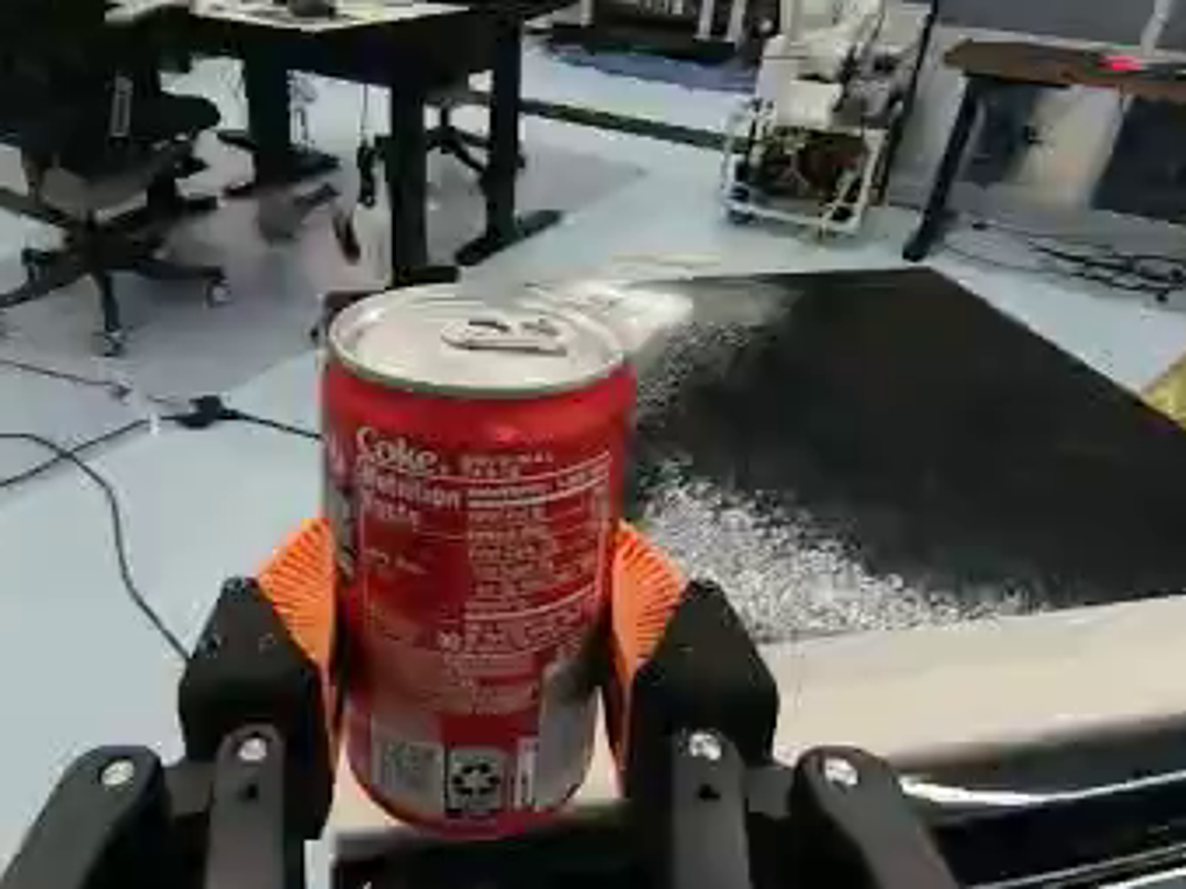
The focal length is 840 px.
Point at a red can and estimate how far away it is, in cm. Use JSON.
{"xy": [477, 554], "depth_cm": 14.2}
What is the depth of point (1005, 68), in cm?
256.3
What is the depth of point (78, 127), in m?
1.935
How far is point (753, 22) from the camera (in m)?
5.572
